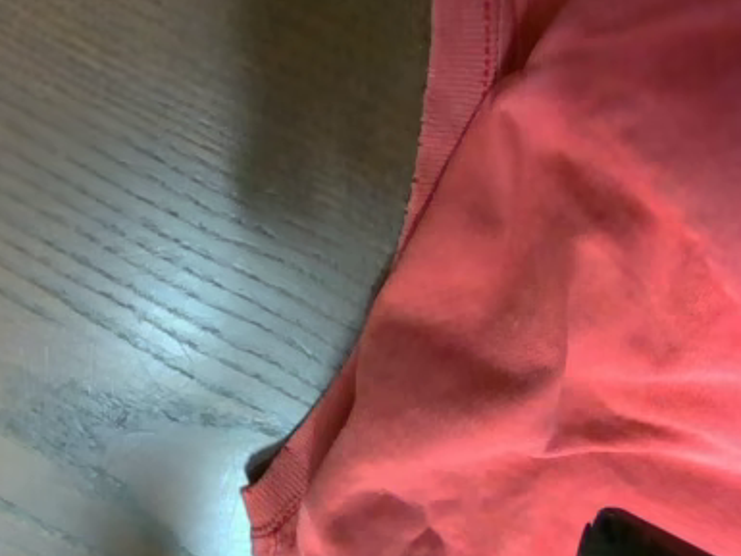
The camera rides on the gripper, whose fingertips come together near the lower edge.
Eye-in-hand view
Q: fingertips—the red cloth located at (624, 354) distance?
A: approximately 0.124m
